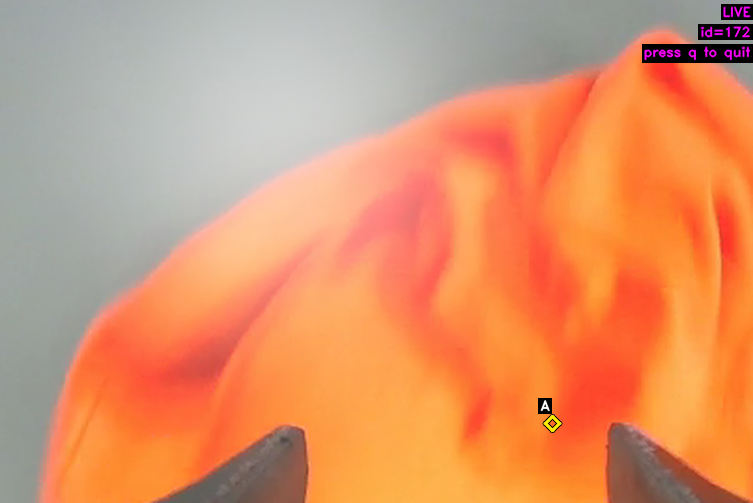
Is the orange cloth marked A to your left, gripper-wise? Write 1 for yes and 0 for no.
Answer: 0
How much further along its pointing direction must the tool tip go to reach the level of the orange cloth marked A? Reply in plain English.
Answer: About 7.5 centimetres.
